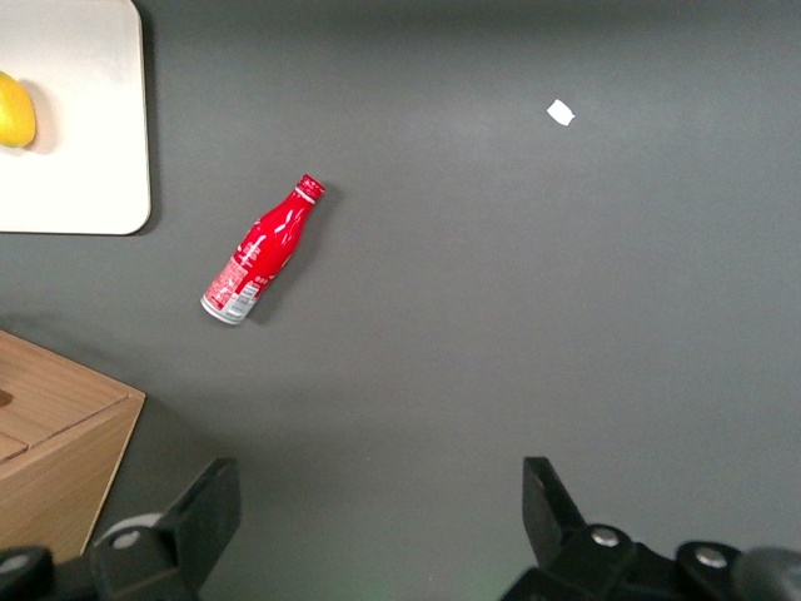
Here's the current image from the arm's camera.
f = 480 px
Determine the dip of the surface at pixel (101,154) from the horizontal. 1°.
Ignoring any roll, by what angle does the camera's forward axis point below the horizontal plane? 83°.
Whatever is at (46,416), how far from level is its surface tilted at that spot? 89°.
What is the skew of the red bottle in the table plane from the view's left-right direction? 53°.
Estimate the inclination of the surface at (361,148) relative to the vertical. 90°.
